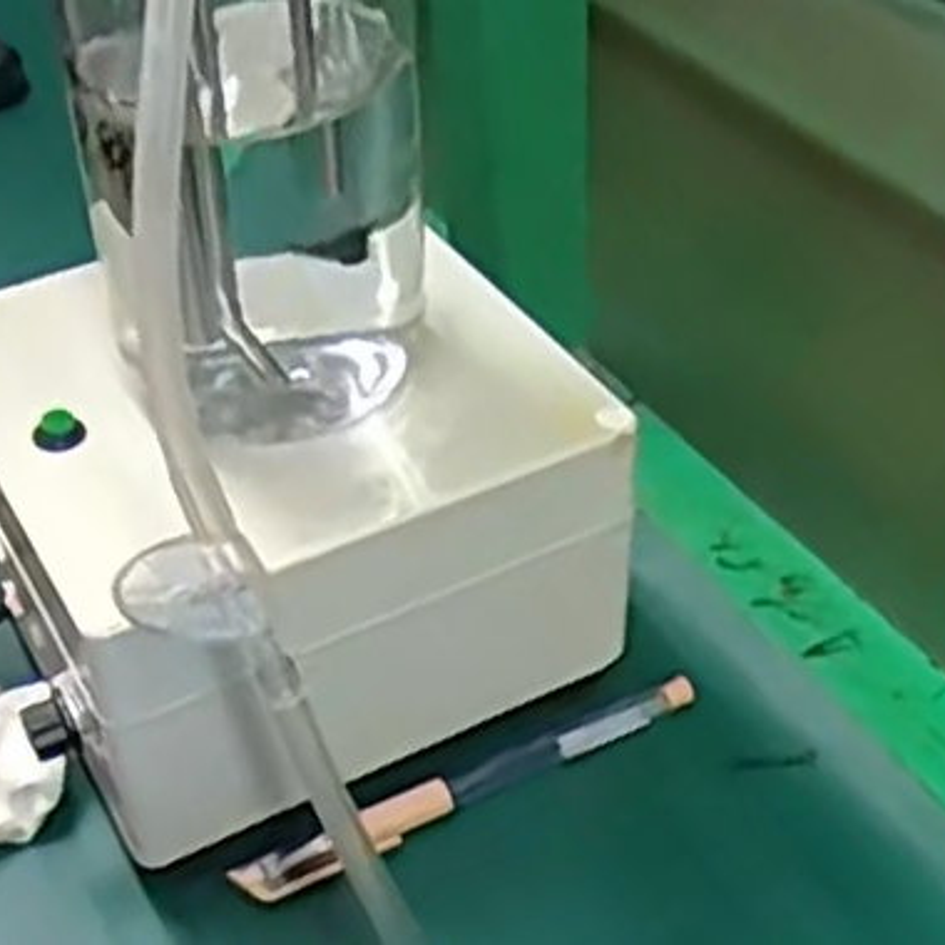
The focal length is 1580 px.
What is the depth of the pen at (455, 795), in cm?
46.5
